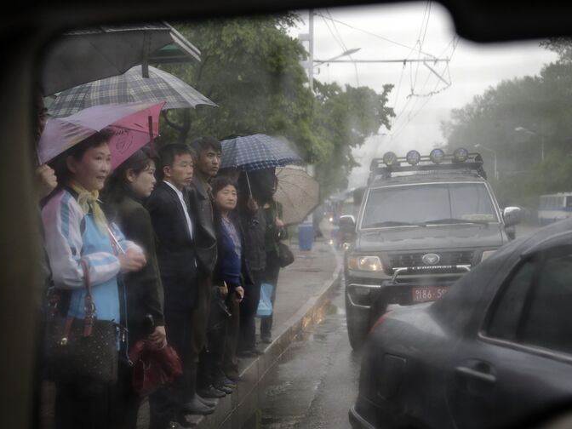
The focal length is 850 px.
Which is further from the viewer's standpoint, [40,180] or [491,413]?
[40,180]

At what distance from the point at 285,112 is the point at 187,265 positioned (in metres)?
8.72

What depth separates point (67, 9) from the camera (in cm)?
276

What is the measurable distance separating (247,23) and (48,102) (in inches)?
164

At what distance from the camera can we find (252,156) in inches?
323

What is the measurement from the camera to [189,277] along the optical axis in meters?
5.68

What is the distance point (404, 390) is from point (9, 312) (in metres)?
1.62

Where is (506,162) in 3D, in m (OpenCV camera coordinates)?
(9.36, -2.22, 35.93)

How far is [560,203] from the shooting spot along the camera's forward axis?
23.1 m

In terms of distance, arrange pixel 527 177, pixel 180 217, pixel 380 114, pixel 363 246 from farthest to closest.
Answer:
pixel 527 177, pixel 380 114, pixel 363 246, pixel 180 217

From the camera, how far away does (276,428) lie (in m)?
6.18

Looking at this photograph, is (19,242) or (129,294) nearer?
(19,242)

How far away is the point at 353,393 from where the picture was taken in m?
7.03

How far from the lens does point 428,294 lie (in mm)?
7837

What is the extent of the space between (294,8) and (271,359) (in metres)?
6.49

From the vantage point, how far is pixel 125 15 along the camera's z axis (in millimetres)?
2739

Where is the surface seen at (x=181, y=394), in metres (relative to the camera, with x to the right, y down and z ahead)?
(-0.68, 1.18, 5.56)

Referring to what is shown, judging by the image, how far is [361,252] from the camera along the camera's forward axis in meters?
8.44

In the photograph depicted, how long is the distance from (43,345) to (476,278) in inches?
76.5

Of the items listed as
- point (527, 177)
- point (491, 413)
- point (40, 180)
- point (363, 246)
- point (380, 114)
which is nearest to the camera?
point (491, 413)

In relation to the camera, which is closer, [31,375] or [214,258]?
[31,375]

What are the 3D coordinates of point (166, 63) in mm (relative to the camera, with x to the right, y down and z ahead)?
(-1186, -1498, 8432)

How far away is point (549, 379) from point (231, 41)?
933 centimetres
